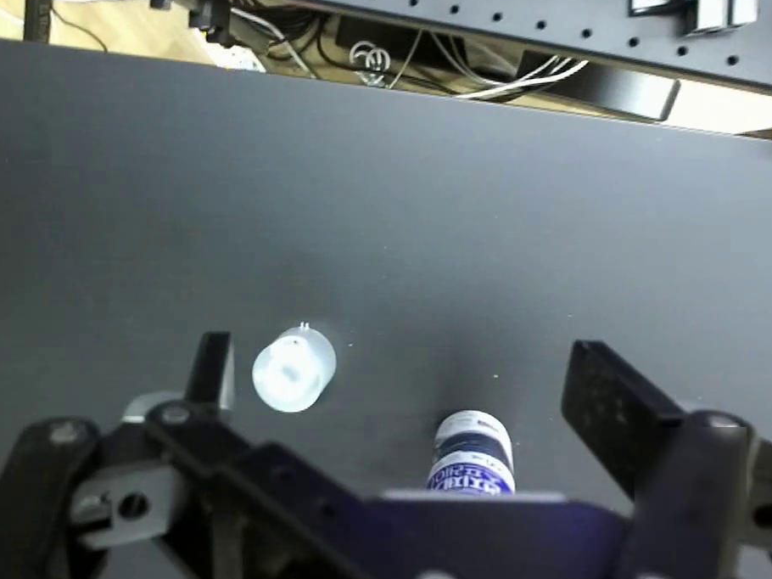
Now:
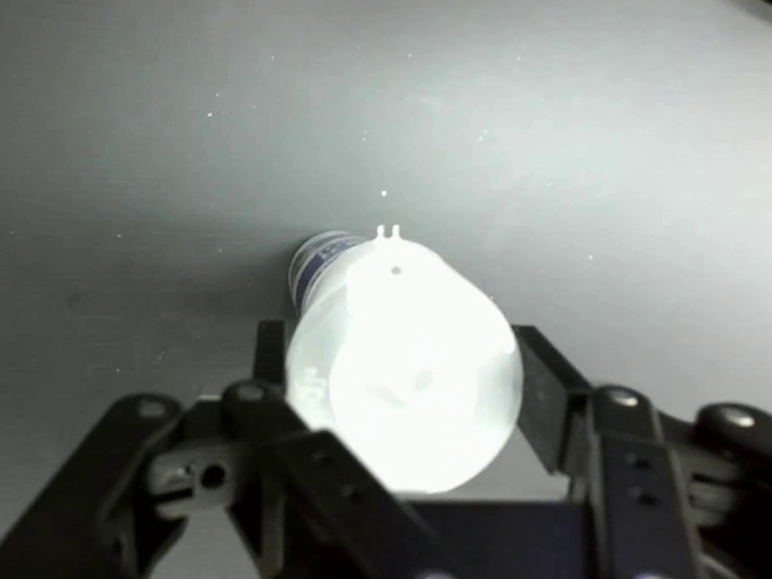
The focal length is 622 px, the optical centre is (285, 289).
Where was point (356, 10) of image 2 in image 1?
[438, 244]
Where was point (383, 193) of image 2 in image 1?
[494, 371]
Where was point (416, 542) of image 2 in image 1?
on the gripper
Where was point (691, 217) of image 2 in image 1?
out of view
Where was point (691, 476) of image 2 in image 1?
on the gripper
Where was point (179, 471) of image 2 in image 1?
on the gripper
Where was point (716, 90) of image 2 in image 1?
out of view
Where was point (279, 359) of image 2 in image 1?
on the gripper
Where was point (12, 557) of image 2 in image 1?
on the gripper
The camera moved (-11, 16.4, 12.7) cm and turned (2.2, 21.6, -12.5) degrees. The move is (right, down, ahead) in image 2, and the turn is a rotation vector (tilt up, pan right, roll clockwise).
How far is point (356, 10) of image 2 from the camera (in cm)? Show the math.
In image 1: (438, 244)
Lens distortion: small
With the camera's turn undone = (438, 244) rotated by (-2.2, -21.6, 12.5) degrees = (205, 277)
Disparity in y = 277 - 10 = 267 px
Pixels from centre = 277 - 289 = -12 px
Depth = (focal length · move down - pixels from centre · move ahead) / disparity = (622 · 16.4 - (-12) · 12.7) / 267 = (10200.8 - (-152.4)) / 267 = 10353.2 / 267 = 38.8 cm
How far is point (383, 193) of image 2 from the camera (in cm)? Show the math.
In image 1: (494, 371)
Lens distortion: small
With the camera's turn undone = (494, 371) rotated by (-2.2, -21.6, 12.5) degrees = (230, 408)
Disparity in y = 408 - 193 = 215 px
Pixels from centre = 408 - 289 = 119 px
Depth = (focal length · move down - pixels from centre · move ahead) / disparity = (622 · 16.4 - 119 · 12.7) / 215 = (10200.8 - 1511.3) / 215 = 8689.5 / 215 = 40.4 cm
